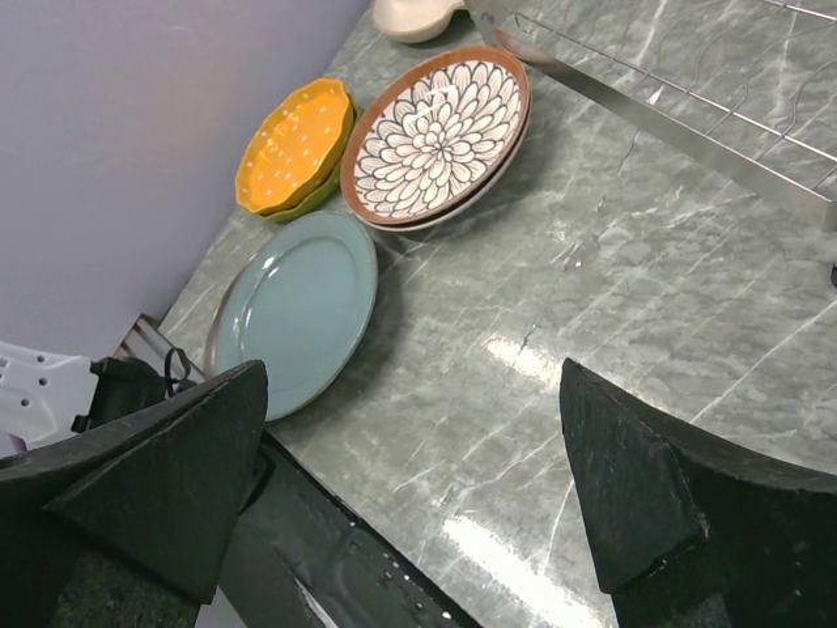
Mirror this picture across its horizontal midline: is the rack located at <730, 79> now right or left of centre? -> right
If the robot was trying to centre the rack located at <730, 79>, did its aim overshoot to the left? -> yes
